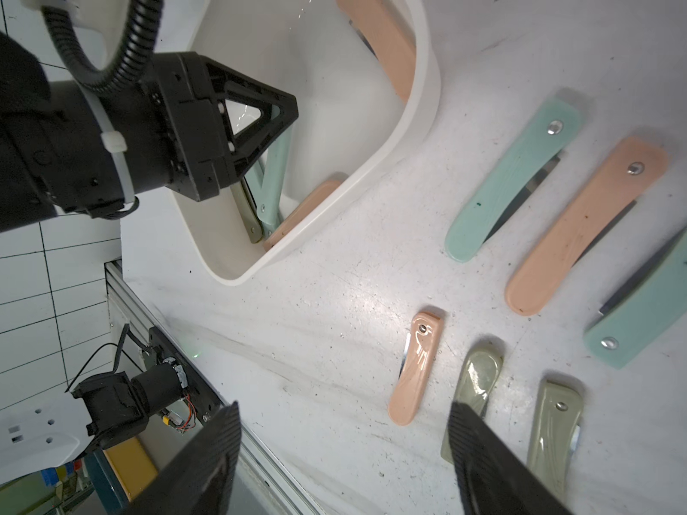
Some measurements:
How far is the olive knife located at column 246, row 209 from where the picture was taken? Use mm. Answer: I'd estimate 297mm.
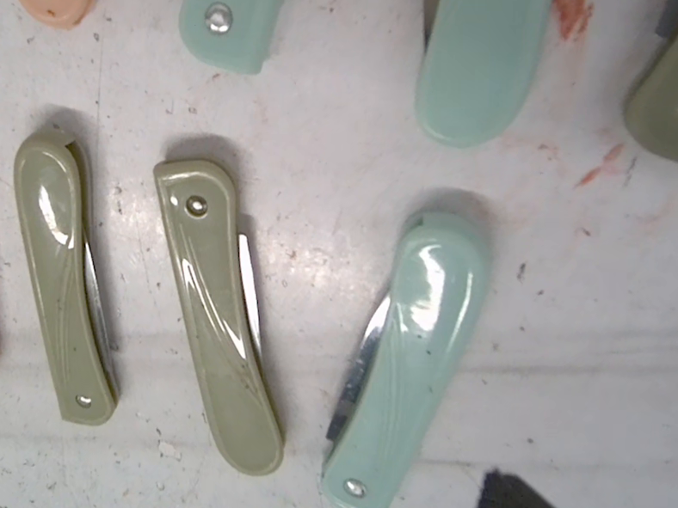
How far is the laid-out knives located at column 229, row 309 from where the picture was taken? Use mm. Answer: I'd estimate 163mm.
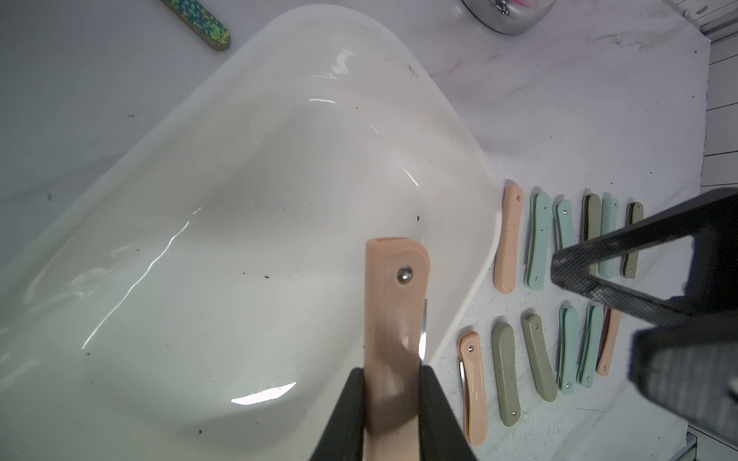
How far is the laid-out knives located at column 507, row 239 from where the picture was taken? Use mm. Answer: I'd estimate 250mm.
